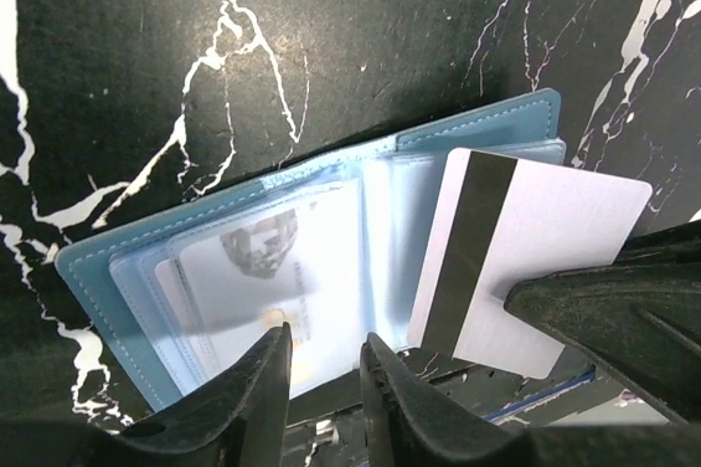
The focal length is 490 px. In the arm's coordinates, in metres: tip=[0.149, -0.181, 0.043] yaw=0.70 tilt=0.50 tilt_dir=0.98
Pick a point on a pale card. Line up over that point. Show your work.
Pale card: at (252, 272)
Where the gripper would land: (295, 295)
Offset right in the image ~ -0.013 m
Offset up in the image ~ 0.015 m
Image right, in the arm's axes = (cos(yaw), sin(yaw)) = (cos(0.70), sin(0.70)) = (0.765, 0.644)
Image up, in the arm's axes = (-sin(yaw), cos(yaw)) = (-0.644, 0.765)
Move = offset right * image right + offset up * image up = -0.013 * (0.765, 0.644) + 0.015 * (-0.644, 0.765) = (-0.020, 0.003) m
Goal = tip + move = (0.149, -0.181) + (-0.020, 0.003) = (0.129, -0.178) m
Distance to move = sqrt((-0.020)**2 + 0.003**2) = 0.02022 m
Lined up already (within 0.02 m)? 0.02022 >= 0.02, so no
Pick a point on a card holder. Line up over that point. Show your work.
Card holder: at (377, 209)
Where the gripper would land: (295, 295)
Offset right in the image ~ 0.030 m
Offset up in the image ~ 0.025 m
Image right, in the arm's axes = (cos(yaw), sin(yaw)) = (cos(0.70), sin(0.70)) = (0.765, 0.644)
Image up, in the arm's axes = (-sin(yaw), cos(yaw)) = (-0.644, 0.765)
Move = offset right * image right + offset up * image up = 0.030 * (0.765, 0.644) + 0.025 * (-0.644, 0.765) = (0.007, 0.038) m
Goal = tip + move = (0.149, -0.181) + (0.007, 0.038) = (0.156, -0.143) m
Distance to move = sqrt(0.007**2 + 0.038**2) = 0.039 m
Lined up already (within 0.02 m)? 0.039 >= 0.02, so no
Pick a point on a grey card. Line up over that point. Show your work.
Grey card: at (549, 249)
Where the gripper would land: (295, 295)
Offset right in the image ~ 0.067 m
Offset up in the image ~ 0.022 m
Image right, in the arm's axes = (cos(yaw), sin(yaw)) = (cos(0.70), sin(0.70)) = (0.765, 0.644)
Image up, in the arm's axes = (-sin(yaw), cos(yaw)) = (-0.644, 0.765)
Move = offset right * image right + offset up * image up = 0.067 * (0.765, 0.644) + 0.022 * (-0.644, 0.765) = (0.037, 0.060) m
Goal = tip + move = (0.149, -0.181) + (0.037, 0.060) = (0.186, -0.121) m
Distance to move = sqrt(0.037**2 + 0.060**2) = 0.070 m
Lined up already (within 0.02 m)? 0.070 >= 0.02, so no
